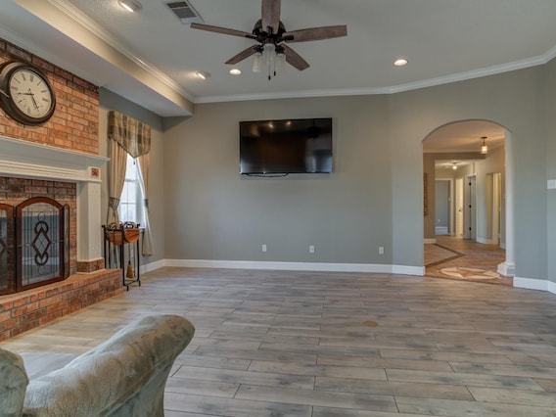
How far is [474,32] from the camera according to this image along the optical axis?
344 centimetres

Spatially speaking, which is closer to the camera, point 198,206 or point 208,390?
point 208,390

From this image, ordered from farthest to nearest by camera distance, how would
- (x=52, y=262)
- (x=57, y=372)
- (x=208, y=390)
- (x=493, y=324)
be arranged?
(x=52, y=262), (x=493, y=324), (x=208, y=390), (x=57, y=372)

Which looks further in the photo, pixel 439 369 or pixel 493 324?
pixel 493 324

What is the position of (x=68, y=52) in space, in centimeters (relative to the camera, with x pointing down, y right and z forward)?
(-166, -223, 338)

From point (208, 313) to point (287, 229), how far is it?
2445 millimetres

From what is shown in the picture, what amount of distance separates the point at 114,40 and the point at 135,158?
185 cm

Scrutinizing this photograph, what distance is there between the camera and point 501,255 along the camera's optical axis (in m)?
6.85

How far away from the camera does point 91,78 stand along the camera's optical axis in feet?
13.2

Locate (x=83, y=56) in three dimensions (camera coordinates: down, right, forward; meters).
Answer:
(-1.66, -2.11, 3.46)

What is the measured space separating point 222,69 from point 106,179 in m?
2.26

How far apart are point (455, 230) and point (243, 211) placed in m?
9.53

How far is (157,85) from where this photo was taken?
4570 mm

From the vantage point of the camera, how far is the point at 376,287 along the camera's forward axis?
433 centimetres

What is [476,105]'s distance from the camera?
4542mm

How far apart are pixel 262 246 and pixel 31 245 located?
3.25 m

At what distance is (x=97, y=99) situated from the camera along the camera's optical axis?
4.23 metres

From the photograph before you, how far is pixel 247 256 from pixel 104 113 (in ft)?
10.3

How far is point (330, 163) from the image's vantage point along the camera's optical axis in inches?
204

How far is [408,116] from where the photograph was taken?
5.00 m

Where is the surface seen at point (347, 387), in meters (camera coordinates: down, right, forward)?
(1.15, 0.44, 2.02)

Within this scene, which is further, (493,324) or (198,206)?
(198,206)

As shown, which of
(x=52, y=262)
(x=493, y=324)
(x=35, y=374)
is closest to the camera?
(x=35, y=374)
